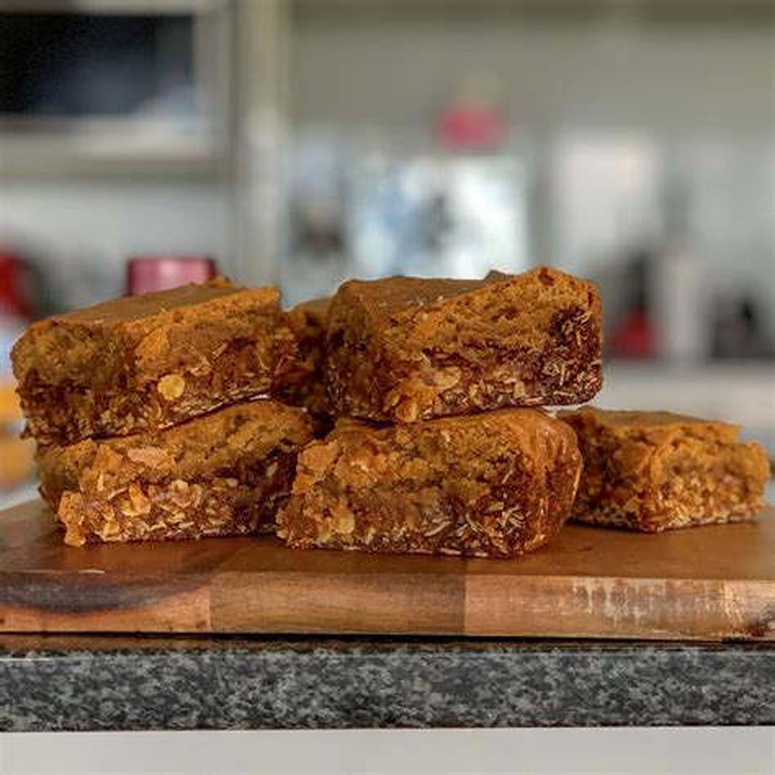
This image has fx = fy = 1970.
The blondie slice at (435,488) is how far from the stack of blondie bar at (360,419) (mm)?
27 millimeters
Please tell me the depth of the stack of blondie bar at (360,419) as seen from the camera. Use mm.
449 millimeters
Would the blondie slice at (435,488) be more than 320 millimeters from the camera in this shot? True or false?
True
